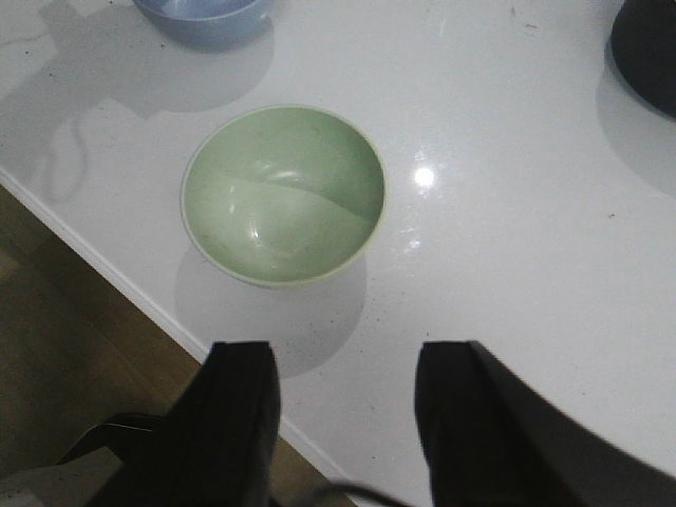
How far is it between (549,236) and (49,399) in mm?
1112

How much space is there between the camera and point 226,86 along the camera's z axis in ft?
1.474

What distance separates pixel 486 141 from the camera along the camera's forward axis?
0.423 m

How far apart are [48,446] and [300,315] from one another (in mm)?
984

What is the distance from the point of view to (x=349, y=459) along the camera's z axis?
0.327 metres

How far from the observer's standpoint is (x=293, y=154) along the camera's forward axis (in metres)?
0.377

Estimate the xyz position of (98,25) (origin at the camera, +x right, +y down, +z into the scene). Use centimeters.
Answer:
(-21.4, -19.5, 47.6)

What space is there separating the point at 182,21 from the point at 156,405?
2.966 ft

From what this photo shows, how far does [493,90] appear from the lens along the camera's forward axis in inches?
17.51

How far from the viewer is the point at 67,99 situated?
0.443 metres

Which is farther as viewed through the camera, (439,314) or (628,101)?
(628,101)

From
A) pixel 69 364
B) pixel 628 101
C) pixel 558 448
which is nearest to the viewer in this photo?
pixel 558 448

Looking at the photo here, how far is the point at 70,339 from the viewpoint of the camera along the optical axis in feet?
3.837

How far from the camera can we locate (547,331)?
35.8 cm

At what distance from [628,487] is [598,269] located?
0.345 m

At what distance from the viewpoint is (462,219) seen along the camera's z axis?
0.394 meters

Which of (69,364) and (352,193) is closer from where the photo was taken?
(352,193)

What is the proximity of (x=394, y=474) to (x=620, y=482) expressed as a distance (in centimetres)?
28.0

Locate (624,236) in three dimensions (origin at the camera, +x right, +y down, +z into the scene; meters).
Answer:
(0.214, -0.004, 0.387)

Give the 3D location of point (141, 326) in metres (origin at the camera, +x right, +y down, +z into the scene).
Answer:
(-0.436, 0.193, 1.178)

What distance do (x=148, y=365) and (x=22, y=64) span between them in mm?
818

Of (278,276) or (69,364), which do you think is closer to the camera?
(278,276)

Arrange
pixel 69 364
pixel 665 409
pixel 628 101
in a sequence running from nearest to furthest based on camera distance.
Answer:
pixel 665 409
pixel 628 101
pixel 69 364
